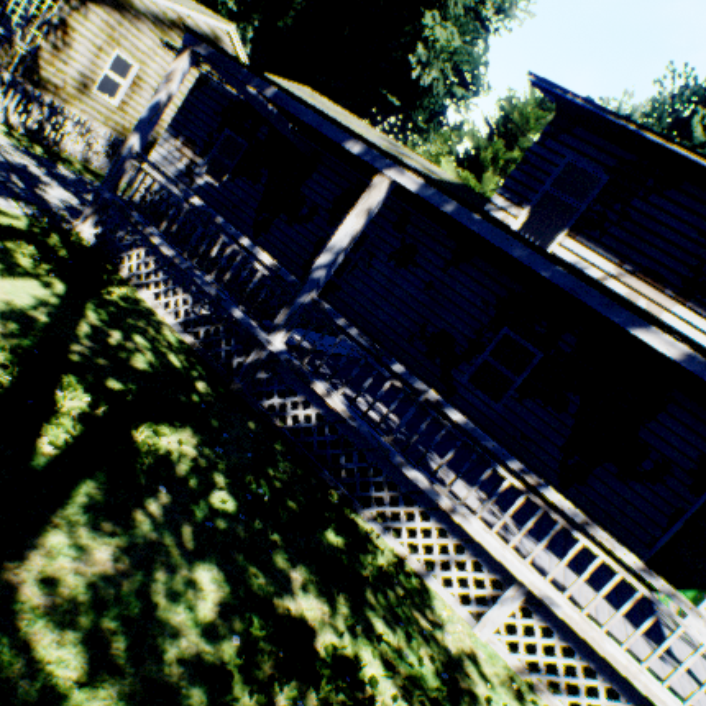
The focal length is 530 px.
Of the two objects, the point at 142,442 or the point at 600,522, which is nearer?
the point at 142,442

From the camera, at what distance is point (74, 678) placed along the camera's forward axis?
321cm

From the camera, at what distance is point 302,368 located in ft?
26.9

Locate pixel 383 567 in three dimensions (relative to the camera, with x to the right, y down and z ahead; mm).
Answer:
(371, 2713, 6747)

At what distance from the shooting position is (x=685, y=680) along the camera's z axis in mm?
7467

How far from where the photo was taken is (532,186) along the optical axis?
39.4ft

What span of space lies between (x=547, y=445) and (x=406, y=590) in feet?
19.5

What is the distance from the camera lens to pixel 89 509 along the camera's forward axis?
443 centimetres

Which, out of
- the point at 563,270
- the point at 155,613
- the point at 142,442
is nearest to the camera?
the point at 155,613

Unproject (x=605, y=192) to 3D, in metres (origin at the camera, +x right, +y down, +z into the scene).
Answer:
(5.36, -3.44, 11.43)

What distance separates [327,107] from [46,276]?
45.0 ft

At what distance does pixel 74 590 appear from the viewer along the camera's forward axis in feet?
12.2

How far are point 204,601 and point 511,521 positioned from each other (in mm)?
5780

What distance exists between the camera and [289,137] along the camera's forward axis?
13208 mm

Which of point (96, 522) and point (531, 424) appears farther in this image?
point (531, 424)

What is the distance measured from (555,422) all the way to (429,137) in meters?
47.5

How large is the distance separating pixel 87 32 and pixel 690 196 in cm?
1726

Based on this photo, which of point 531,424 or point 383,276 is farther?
point 383,276

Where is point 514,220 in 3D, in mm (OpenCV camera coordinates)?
(3655, -3025, 12091)

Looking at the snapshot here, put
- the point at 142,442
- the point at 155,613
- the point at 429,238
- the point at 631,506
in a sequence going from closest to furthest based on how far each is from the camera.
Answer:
the point at 155,613, the point at 142,442, the point at 631,506, the point at 429,238

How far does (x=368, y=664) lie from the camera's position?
5118 millimetres

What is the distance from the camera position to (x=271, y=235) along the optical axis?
47.6ft

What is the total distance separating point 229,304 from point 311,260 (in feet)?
18.4
